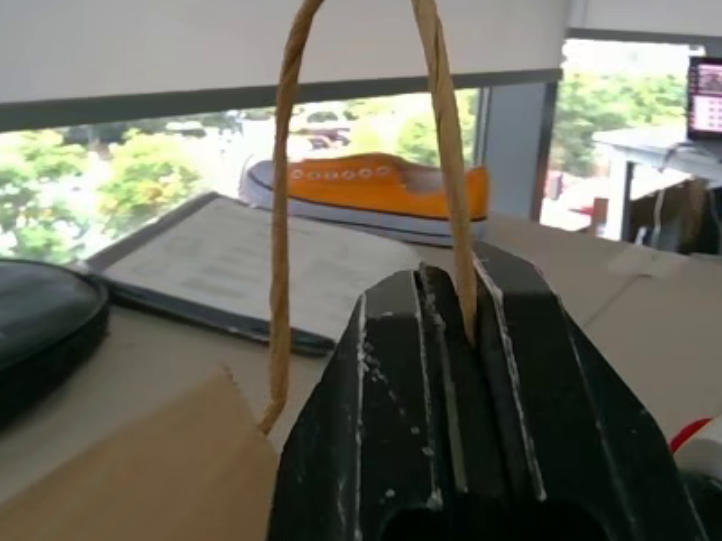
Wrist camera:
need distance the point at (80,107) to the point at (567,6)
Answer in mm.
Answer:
1108 mm
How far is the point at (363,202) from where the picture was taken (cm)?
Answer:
77.1 cm
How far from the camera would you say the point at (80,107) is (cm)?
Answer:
78.1 cm
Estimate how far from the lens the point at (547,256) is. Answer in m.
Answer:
0.722 m
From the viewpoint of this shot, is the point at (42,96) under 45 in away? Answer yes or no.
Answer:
Yes
